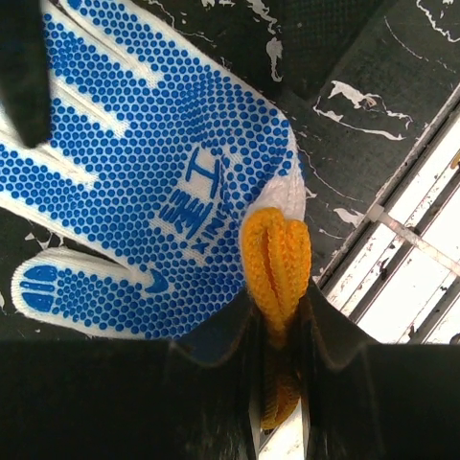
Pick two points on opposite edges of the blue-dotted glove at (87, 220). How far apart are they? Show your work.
Physical size ≈ 14.3 cm
Opposite edges: (17, 308), (214, 62)
Apparent size = √((214 − 17)² + (308 − 62)²) = 315 px
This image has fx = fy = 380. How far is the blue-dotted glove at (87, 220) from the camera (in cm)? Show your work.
Distance from the camera = focal length × physical size / apparent size = 380 × 14.3 / 315 = 17.3 cm
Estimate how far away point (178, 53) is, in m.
0.166
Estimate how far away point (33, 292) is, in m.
0.170
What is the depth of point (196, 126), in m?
0.163
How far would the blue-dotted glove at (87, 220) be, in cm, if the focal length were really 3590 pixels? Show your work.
Distance from the camera = focal length × physical size / apparent size = 3590 × 14.3 / 315 = 163.0 cm
